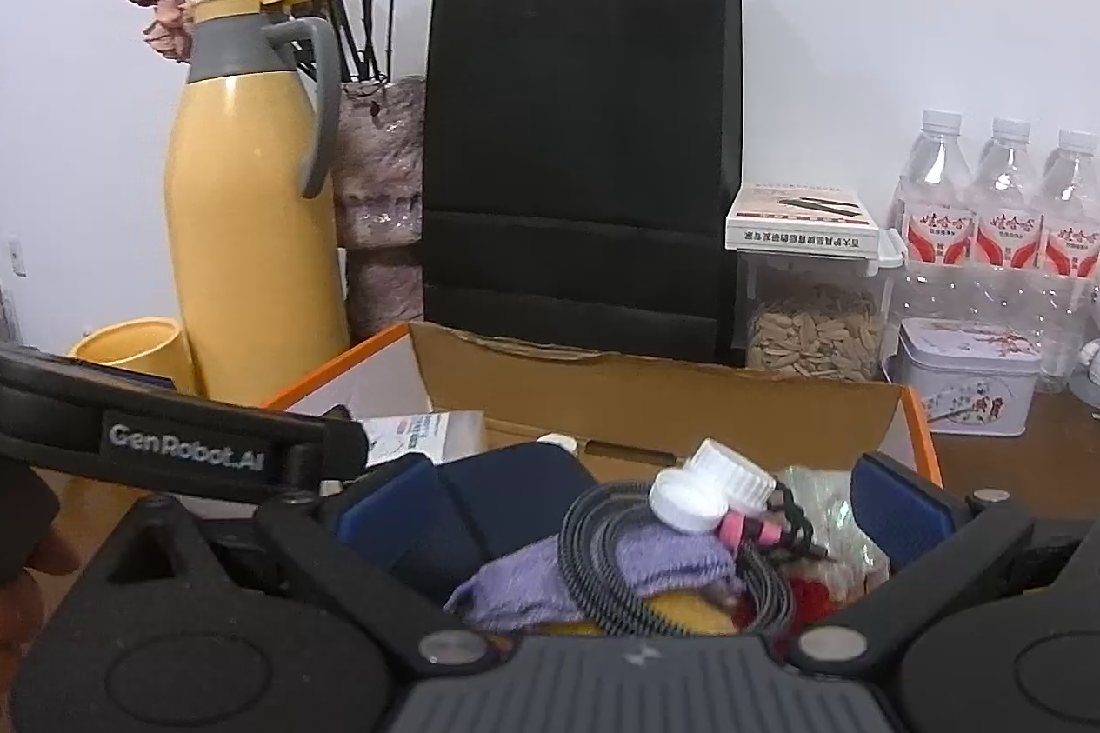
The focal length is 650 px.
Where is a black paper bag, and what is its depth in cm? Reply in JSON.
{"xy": [583, 92], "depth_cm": 45.6}
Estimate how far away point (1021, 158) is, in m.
0.454
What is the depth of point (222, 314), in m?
0.387
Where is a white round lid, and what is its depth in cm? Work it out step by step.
Pixel: (683, 500)
Edges: (652, 485), (721, 519)
Apparent size = sqrt((721 - 652)^2 + (519 - 485)^2) = 77 px
True size: about 2.9 cm
Depth = focal length * true size / apparent size = 650 * 2.9 / 77 = 24.5 cm
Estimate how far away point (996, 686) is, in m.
0.045
